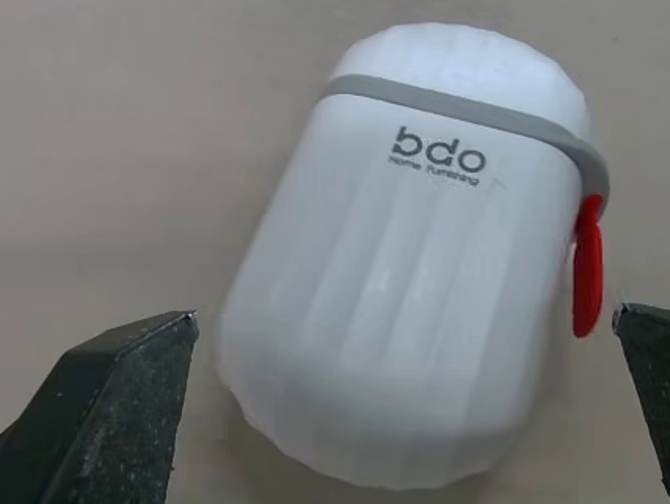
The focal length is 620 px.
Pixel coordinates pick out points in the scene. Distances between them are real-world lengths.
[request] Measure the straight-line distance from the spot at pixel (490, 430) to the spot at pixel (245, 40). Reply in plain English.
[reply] 15.6 centimeters or so.
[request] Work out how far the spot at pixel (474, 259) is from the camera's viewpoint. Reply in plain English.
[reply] I'd say 11.3 centimeters.
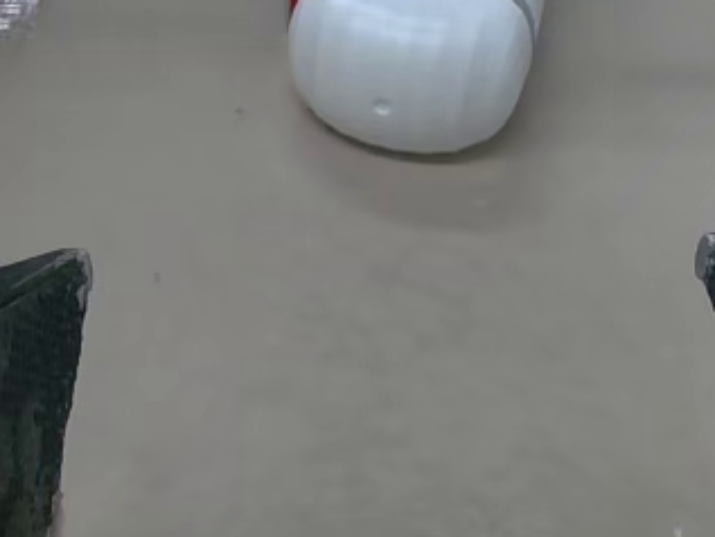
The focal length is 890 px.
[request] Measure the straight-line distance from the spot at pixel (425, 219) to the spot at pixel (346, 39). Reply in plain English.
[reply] 5.2 centimeters or so.
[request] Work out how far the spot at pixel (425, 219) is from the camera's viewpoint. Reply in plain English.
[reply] I'd say 22.9 centimeters.
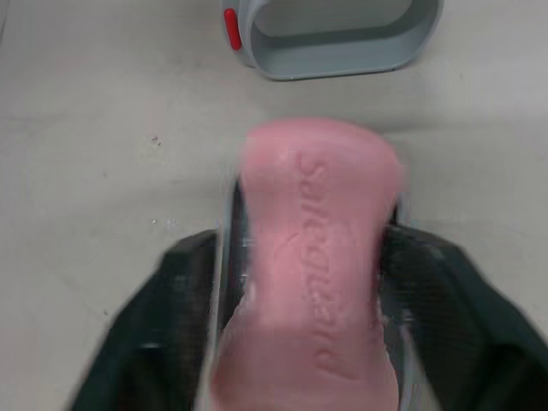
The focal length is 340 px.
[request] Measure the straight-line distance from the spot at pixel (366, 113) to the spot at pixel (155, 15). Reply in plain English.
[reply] 10.3 centimeters or so.
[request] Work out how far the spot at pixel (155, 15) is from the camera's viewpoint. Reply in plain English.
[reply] I'd say 14.8 centimeters.
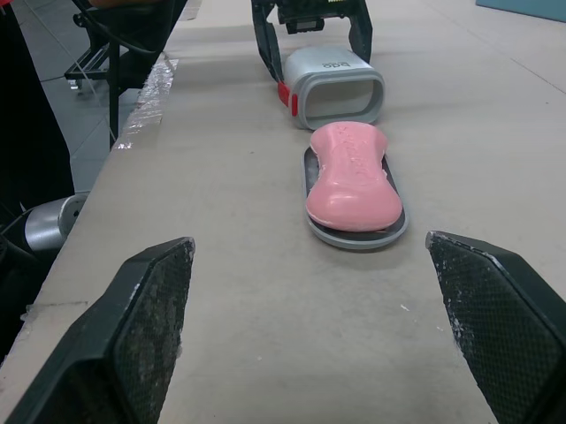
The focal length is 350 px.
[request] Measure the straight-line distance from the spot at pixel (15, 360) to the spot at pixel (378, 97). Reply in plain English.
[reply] 26.0 centimeters or so.
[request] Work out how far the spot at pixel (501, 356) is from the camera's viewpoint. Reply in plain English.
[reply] I'd say 6.9 centimeters.
